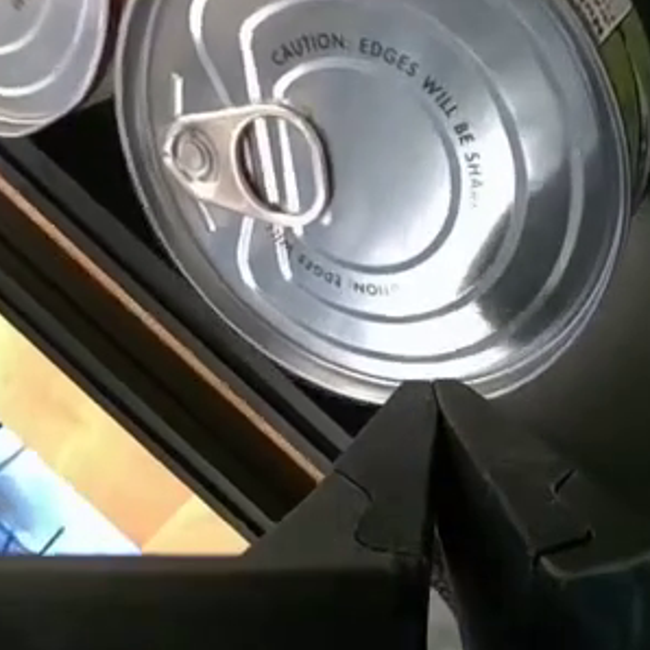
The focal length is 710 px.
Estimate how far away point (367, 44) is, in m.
0.10
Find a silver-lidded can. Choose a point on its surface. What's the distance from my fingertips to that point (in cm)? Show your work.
Where the fingertips would meet: pixel (438, 415), depth ≈ 11.0 cm
Silver-lidded can: pixel (380, 145), depth ≈ 10.6 cm
Ahead = object depth − fingertip depth = 10.6 − 11.0 = -0.4 cm
Right of the fingertips ≈ -0.9 cm
Down from the fingertips ≈ -4.1 cm
Straight-line distance = √(ahead² + right² + down²) = √((-0.4)² + (-0.9)² + (-4.1)²) = 4.2 cm
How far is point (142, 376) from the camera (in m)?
0.21
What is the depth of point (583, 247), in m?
0.10
